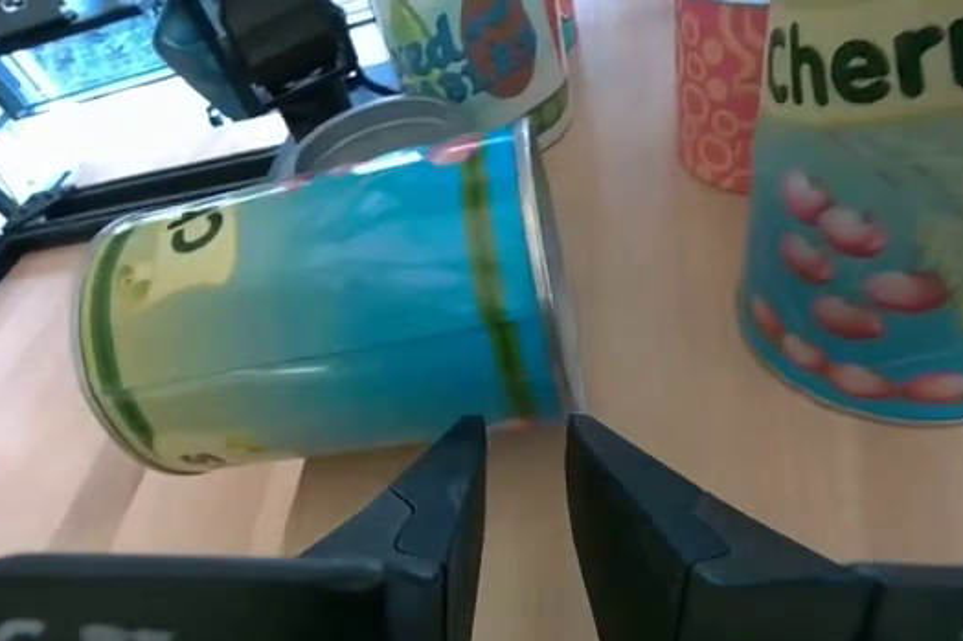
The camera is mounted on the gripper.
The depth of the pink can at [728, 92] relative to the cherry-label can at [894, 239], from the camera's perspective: farther.
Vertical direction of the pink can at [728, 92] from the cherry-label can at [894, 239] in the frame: up
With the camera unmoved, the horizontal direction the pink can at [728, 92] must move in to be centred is left.
